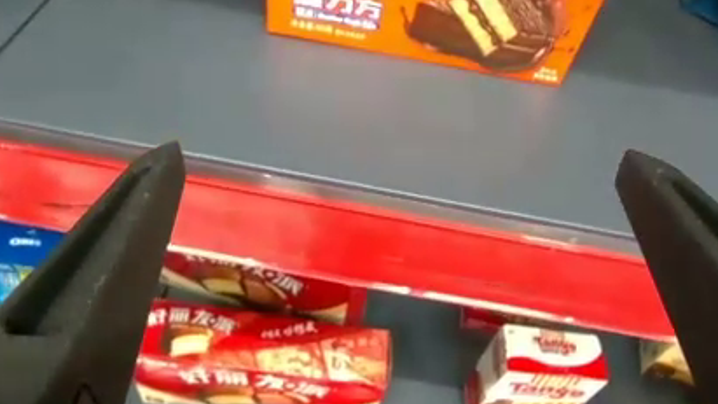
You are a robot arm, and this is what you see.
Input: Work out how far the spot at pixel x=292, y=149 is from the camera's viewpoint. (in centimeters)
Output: 27.6 centimeters
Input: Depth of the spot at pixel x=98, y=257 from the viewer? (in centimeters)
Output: 8.8 centimeters
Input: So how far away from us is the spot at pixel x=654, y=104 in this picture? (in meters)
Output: 0.339 meters
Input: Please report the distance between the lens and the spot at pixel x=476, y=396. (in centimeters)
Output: 60.3 centimeters
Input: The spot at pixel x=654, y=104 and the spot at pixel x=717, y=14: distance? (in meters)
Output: 0.132 meters
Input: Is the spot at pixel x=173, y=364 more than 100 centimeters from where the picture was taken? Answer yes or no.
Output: No
